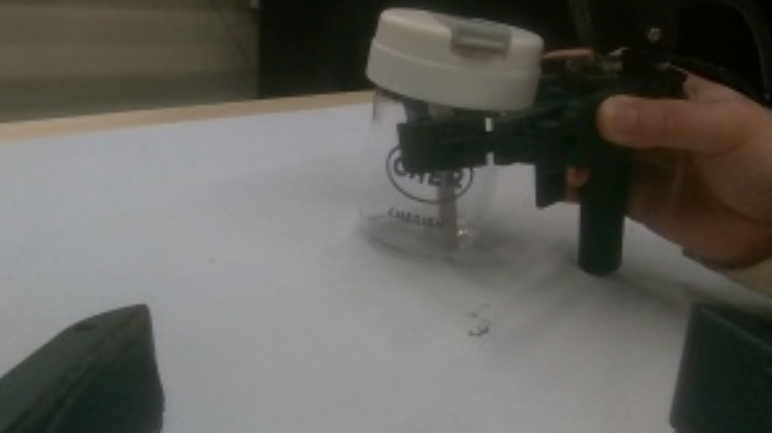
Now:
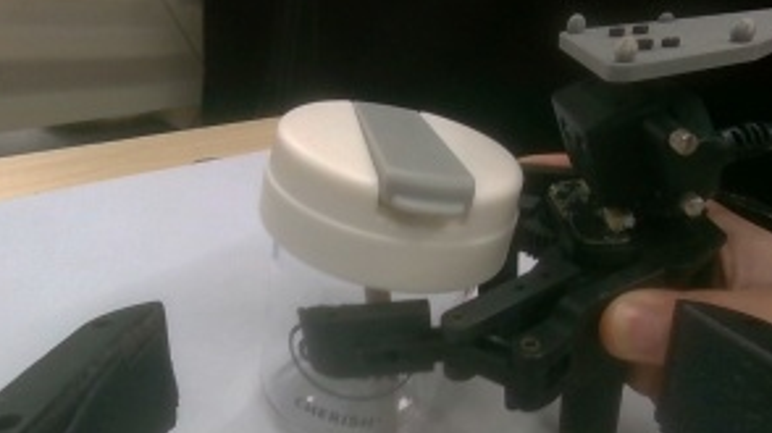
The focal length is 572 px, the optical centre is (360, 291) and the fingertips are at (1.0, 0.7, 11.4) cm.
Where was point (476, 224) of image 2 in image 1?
[512, 61]
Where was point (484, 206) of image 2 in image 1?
[517, 49]
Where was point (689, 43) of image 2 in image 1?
out of view
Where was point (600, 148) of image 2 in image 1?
[595, 8]
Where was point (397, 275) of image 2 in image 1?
[462, 94]
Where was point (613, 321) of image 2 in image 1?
[604, 110]
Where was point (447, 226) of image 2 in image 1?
[494, 60]
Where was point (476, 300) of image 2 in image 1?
[515, 114]
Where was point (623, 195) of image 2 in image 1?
[612, 42]
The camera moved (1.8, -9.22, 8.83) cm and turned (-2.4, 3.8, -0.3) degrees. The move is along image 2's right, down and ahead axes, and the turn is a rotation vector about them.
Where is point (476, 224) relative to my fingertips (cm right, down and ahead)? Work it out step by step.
Same point in image 1: (512, 61)
Lens distortion: small
With the camera's turn undone = (512, 61) rotated by (2.4, -3.8, 0.3) degrees = (476, 37)
Parallax in y = 37 - 224 = -187 px
Pixels from centre = 37 - 291 = -254 px
Depth = (focal length * move down - pixels from centre * move ahead) / parallax = (572 * (-9.22) - (-254) * 8.83) / (-187) = (-5273.84 - (-2242.82)) / (-187) = -3031.02 / (-187) = 16.2 cm
Right of the camera = (x - centre x) * depth / focal length = (476 - 360) * 16.2 / 572 = 3.3 cm
Down from the camera = (y - centre y) * depth / focal length = (224 - 291) * 16.2 / 572 = -1.9 cm
Offset = (right, down, depth) - fingertips = (3.3, -1.9, 16.2) - (1.0, 0.7, 11.4) = (2.3, -2.6, 4.8) cm
Between the fingers? no
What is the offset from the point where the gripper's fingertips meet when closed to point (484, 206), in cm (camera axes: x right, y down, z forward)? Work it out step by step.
Same point in image 1: (517, 49)
Lens distortion: small
With the camera's turn undone = (517, 49) rotated by (2.4, -3.8, 0.3) degrees = (481, 25)
Parallax in y = 25 - 206 = -181 px
Pixels from centre = 25 - 291 = -266 px
Depth = (focal length * move down - pixels from centre * move ahead) / parallax = (572 * (-9.22) - (-266) * 8.83) / (-181) = (-5273.84 - (-2348.78)) / (-181) = -2925.06 / (-181) = 16.2 cm
Right of the camera = (x - centre x) * depth / focal length = (484 - 360) * 16.2 / 572 = 3.5 cm
Down from the camera = (y - centre y) * depth / focal length = (206 - 291) * 16.2 / 572 = -2.4 cm
Offset = (right, down, depth) - fingertips = (3.5, -2.4, 16.2) - (1.0, 0.7, 11.4) = (2.5, -3.1, 4.8) cm
Between the fingers? no
